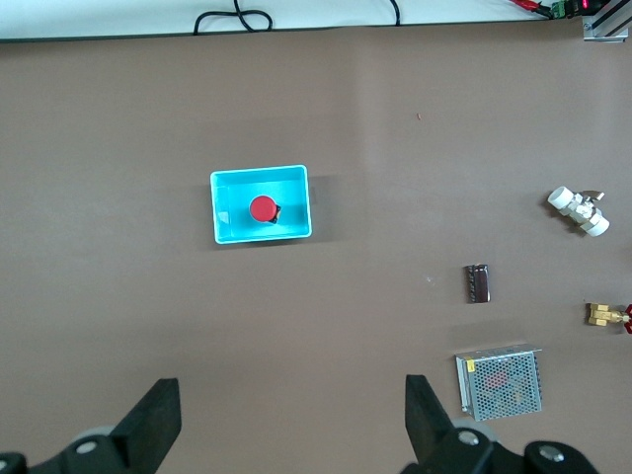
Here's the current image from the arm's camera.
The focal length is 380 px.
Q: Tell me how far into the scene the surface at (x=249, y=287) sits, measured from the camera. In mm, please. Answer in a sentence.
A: Seen from the camera, the surface at (x=249, y=287) lies at a depth of 639 mm.
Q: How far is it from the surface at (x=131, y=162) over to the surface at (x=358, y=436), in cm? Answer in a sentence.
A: From the surface at (x=131, y=162) to the surface at (x=358, y=436) it is 59.7 cm.
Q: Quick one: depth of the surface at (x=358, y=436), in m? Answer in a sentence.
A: In camera coordinates, the surface at (x=358, y=436) has a depth of 0.637 m.
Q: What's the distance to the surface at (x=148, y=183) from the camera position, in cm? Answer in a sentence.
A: Measured from the camera, the surface at (x=148, y=183) is 63.9 cm away.
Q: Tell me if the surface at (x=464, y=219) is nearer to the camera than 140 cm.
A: yes
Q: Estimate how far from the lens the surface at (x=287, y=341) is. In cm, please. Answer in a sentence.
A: The depth of the surface at (x=287, y=341) is 63.8 cm.
